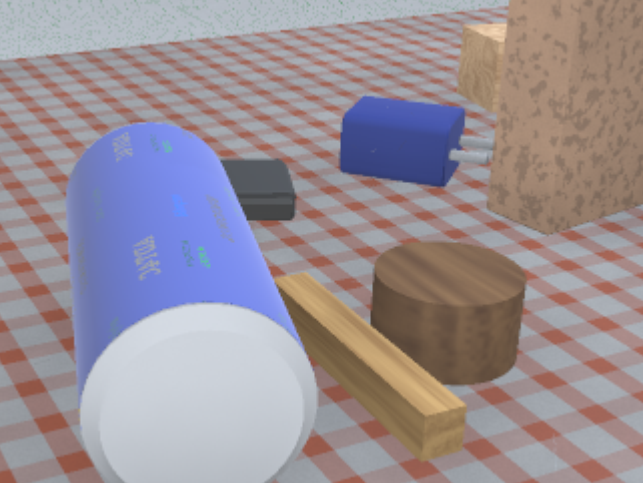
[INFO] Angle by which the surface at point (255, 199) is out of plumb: 67°
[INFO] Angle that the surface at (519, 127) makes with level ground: 90°
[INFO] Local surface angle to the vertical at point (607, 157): 0°
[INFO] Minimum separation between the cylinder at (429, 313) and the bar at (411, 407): 5 millimeters
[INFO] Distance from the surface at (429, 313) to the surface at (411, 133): 151 millimeters
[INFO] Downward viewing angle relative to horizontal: 24°
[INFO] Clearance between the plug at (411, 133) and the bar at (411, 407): 118 millimeters
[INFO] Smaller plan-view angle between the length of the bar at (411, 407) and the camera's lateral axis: 61°
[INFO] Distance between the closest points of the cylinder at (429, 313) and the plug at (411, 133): 106 millimeters
